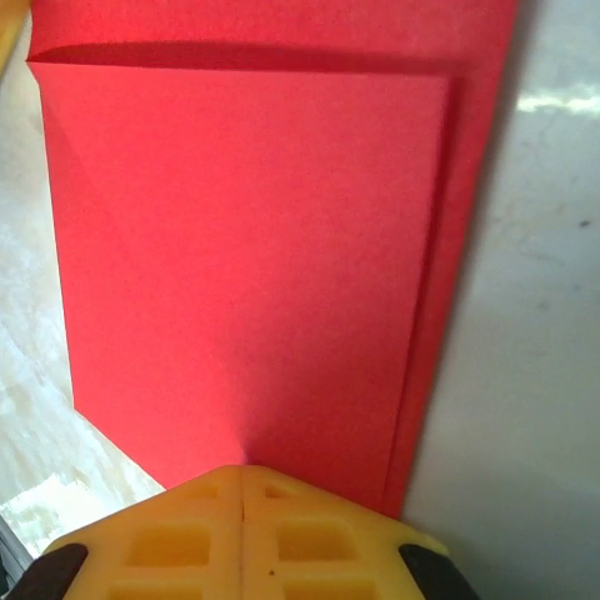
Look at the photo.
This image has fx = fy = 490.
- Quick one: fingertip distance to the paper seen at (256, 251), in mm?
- 48 millimetres
